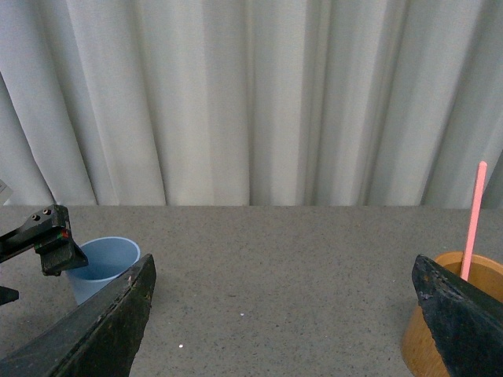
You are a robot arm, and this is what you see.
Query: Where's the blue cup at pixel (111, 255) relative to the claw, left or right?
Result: Left.
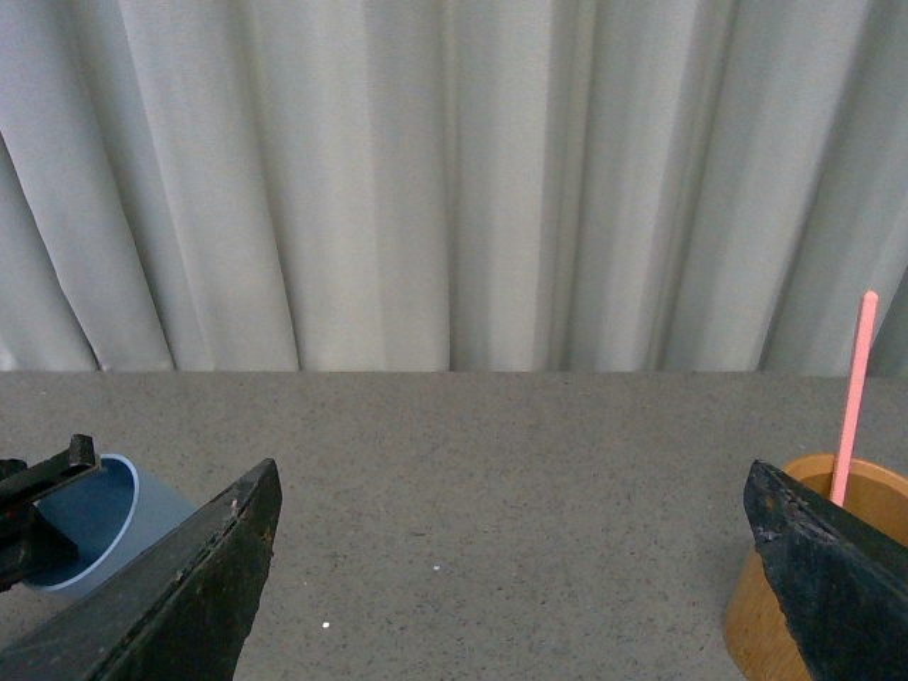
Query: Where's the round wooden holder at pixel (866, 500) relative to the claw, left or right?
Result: Right.
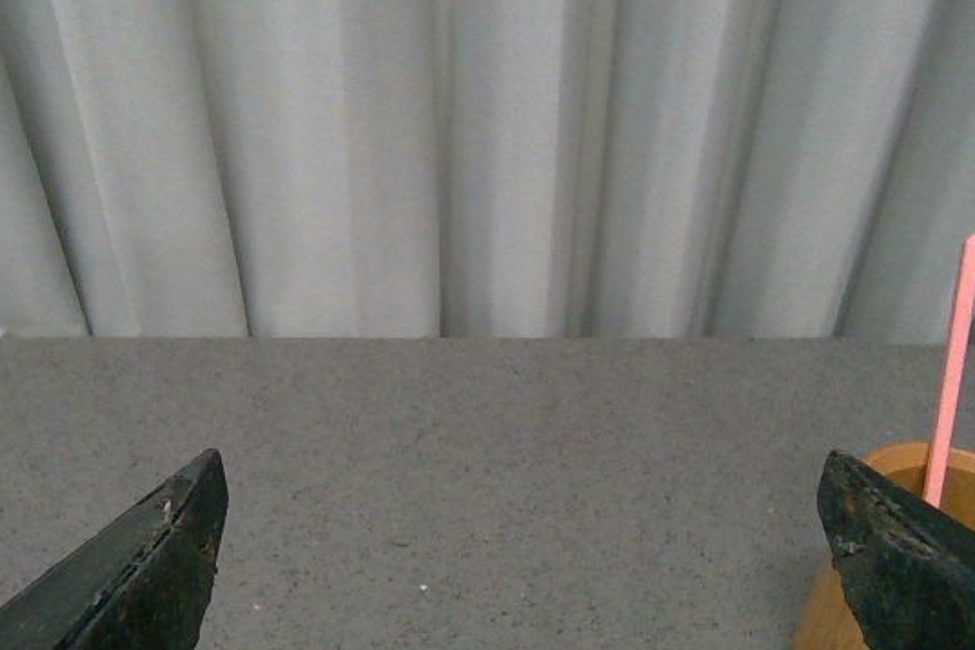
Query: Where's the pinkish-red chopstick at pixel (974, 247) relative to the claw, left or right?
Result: Right.
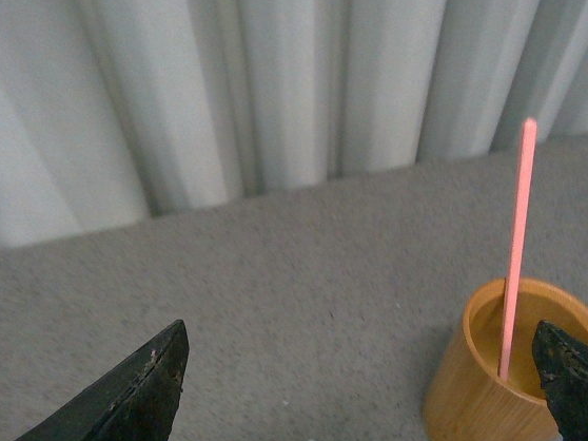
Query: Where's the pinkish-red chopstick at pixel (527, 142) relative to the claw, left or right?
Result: Right.
